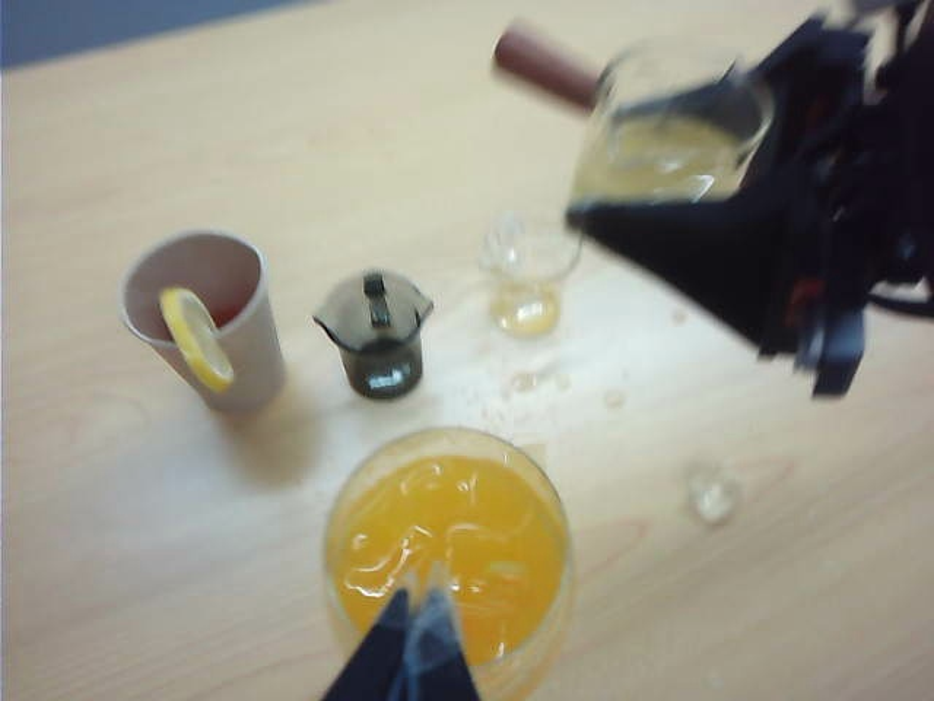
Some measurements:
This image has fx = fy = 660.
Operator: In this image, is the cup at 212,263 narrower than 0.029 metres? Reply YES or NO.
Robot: NO.
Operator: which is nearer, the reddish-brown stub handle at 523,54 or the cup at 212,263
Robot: The reddish-brown stub handle, it seems.
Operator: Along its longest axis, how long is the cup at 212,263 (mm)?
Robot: 103 millimetres or so.
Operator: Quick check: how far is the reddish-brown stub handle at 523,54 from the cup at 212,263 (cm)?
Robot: About 22.4 centimetres.
